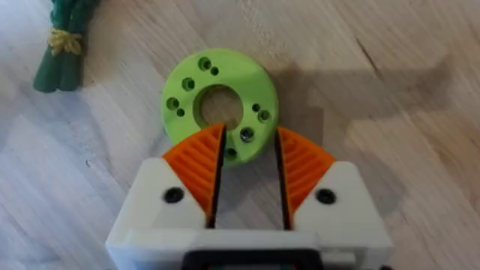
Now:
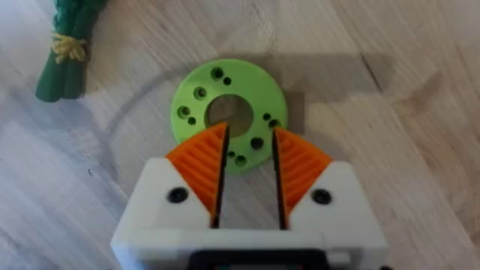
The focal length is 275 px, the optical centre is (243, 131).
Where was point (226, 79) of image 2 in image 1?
[213, 69]
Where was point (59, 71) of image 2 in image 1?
[55, 63]
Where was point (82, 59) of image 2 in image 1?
[78, 53]
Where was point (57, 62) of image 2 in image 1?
[52, 55]
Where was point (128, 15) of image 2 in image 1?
[120, 10]
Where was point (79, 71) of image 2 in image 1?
[75, 65]
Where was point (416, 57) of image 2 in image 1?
[421, 38]
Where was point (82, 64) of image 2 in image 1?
[78, 58]
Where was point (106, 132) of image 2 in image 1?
[102, 124]
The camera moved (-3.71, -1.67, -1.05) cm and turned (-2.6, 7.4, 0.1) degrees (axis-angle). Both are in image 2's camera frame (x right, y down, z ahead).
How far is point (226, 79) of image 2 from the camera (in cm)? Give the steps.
In image 1: (213, 69)
Lens distortion: small
Corrected for the turn = (213, 69) rotated by (2.6, -7.4, -0.1) degrees = (176, 54)
Parallax in x = 176 − 226 = -50 px
Pixels from centre = 176 − 243 = -67 px
Depth = (focal length × move right − pixels from centre × move ahead) ÷ parallax = (275 × (-3.71) − (-67) × (-1.05)) ÷ (-50) = (-1020.25 − 70.35) ÷ (-50) = -1090.6 ÷ (-50) = 21.8 cm
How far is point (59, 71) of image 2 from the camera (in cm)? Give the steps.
In image 1: (55, 63)
Lens distortion: small
Corrected for the turn = (55, 63) rotated by (2.6, -7.4, -0.1) degrees = (-6, 42)
Parallax in x = -6 − 59 = -65 px
Pixels from centre = -6 − 243 = -249 px
Depth = (focal length × move right − pixels from centre × move ahead) ÷ parallax = (275 × (-3.71) − (-249) × (-1.05)) ÷ (-65) = (-1020.25 − 261.45) ÷ (-65) = -1281.7 ÷ (-65) = 19.7 cm
